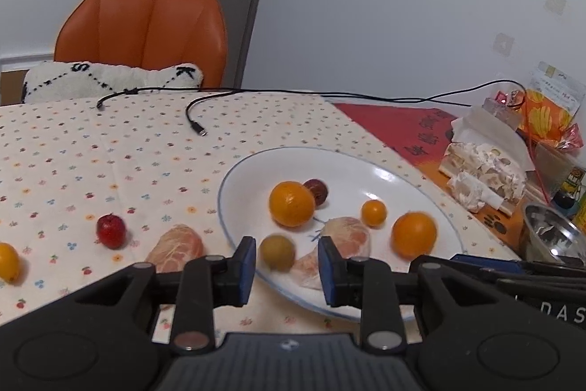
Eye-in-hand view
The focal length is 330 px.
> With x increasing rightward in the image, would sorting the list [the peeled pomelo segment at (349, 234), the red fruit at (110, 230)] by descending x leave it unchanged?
Yes
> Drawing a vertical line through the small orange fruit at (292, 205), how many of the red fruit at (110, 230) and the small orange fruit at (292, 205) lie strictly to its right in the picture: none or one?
None
